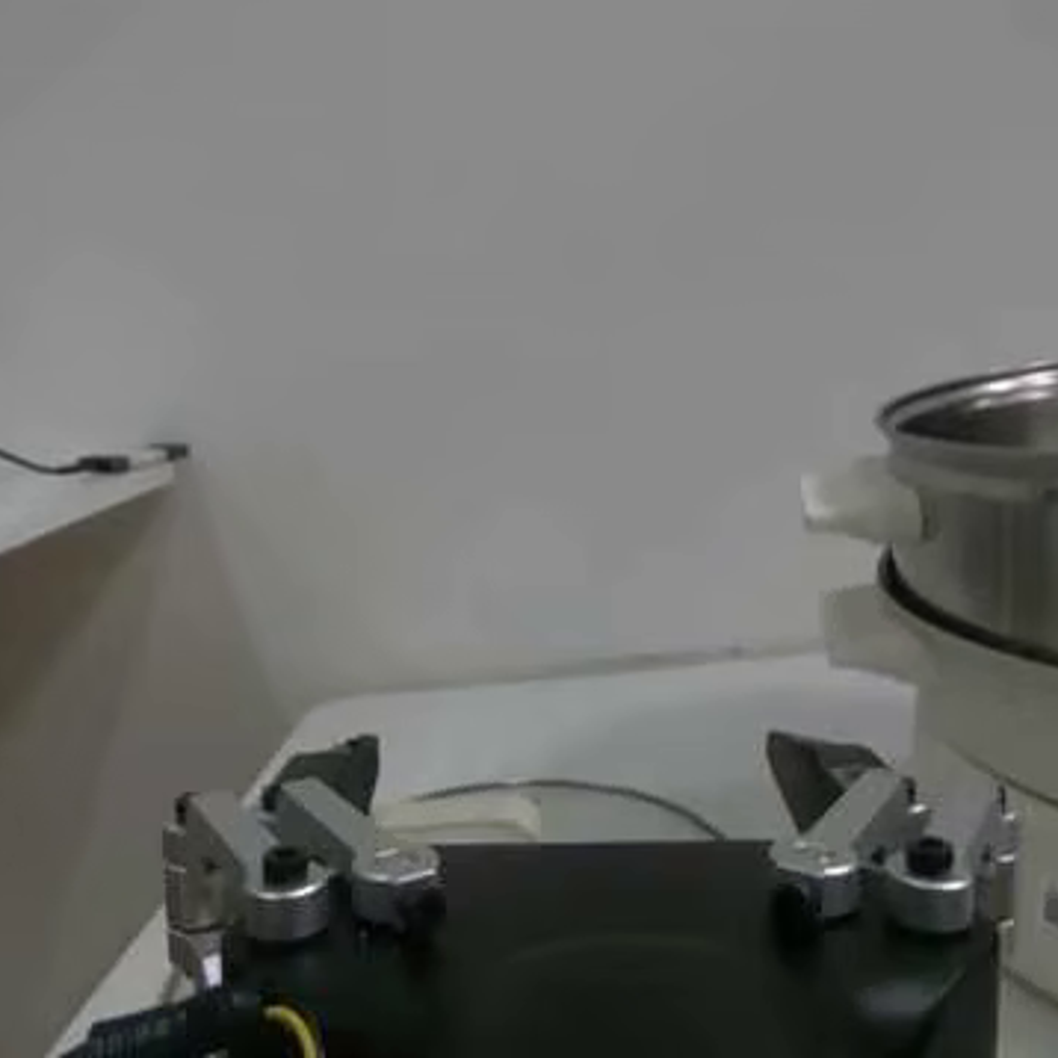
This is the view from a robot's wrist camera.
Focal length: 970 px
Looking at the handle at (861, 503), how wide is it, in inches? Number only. 1.8
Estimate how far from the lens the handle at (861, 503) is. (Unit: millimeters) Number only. 390
